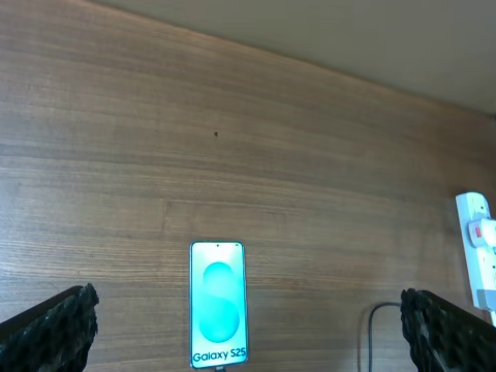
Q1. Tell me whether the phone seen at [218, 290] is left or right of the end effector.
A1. Left

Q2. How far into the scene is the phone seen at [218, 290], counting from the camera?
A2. 413 millimetres

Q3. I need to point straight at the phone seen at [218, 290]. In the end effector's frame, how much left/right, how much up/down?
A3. Left 45 millimetres and down 225 millimetres

